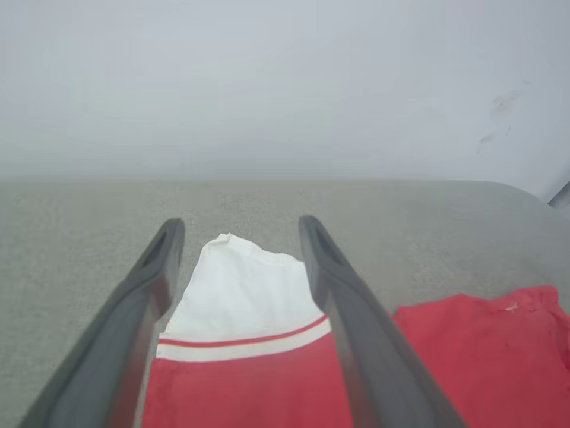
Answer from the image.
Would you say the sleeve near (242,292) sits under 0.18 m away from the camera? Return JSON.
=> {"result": false}
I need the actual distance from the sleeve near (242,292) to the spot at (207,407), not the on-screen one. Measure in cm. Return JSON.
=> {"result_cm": 9.7}
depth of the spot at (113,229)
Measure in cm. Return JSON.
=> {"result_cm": 30.5}
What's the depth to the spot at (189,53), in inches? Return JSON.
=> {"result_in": 17.5}
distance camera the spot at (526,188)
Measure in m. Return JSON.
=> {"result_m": 0.987}
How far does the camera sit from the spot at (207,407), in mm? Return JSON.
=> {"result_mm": 200}
